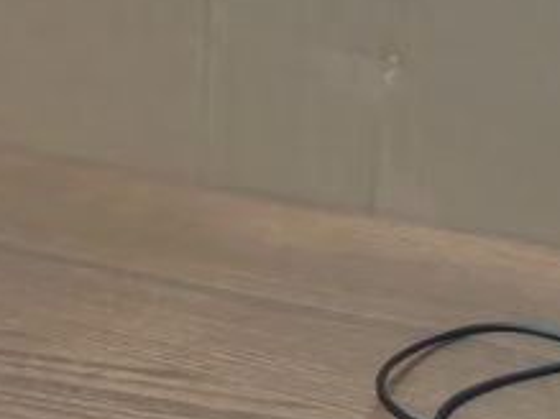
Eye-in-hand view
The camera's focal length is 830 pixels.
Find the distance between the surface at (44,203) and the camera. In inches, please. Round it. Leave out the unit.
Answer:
26
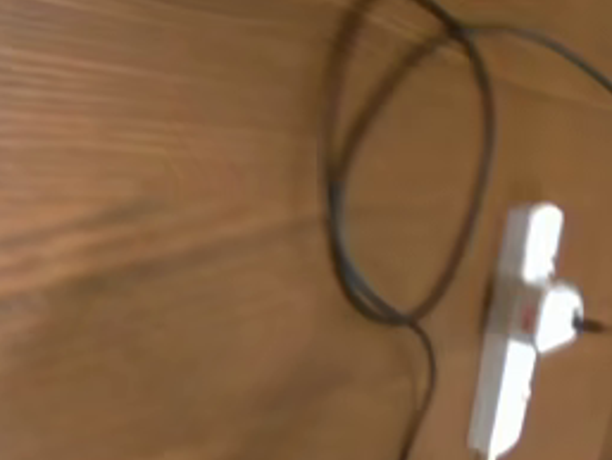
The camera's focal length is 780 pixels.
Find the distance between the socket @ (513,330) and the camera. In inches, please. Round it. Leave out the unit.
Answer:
23
